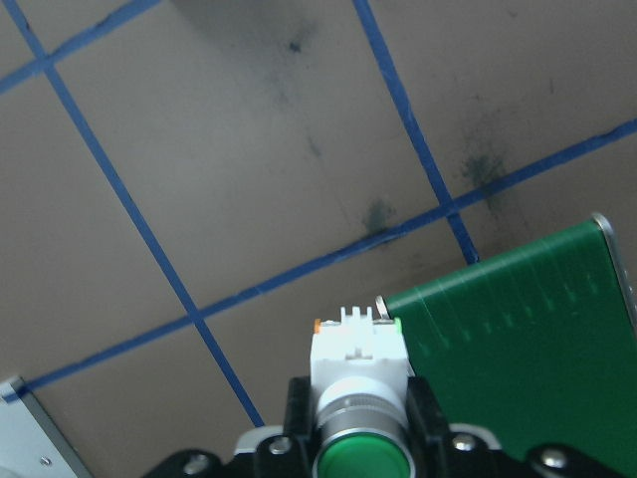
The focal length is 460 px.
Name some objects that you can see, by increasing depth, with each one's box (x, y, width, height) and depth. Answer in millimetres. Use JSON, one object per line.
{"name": "green tray", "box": [386, 215, 251, 261], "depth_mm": 324}
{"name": "white metal plate", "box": [0, 378, 91, 100], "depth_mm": 456}

